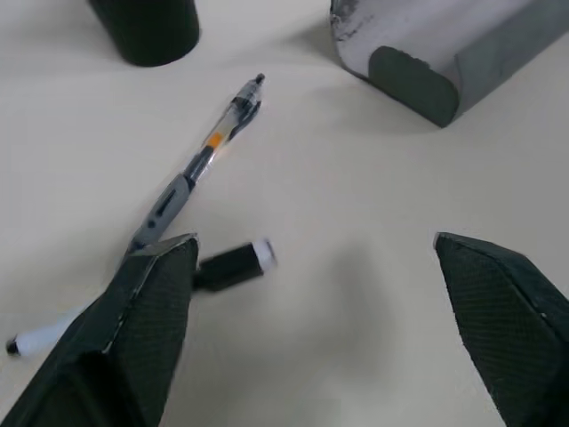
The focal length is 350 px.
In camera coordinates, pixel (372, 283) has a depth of 5.6in.
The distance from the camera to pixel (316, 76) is 8.7in.
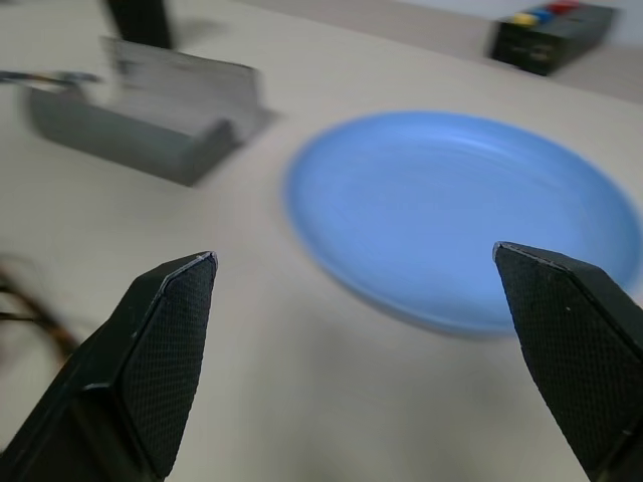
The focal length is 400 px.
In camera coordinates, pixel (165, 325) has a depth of 2.8in.
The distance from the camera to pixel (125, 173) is 11.0in.
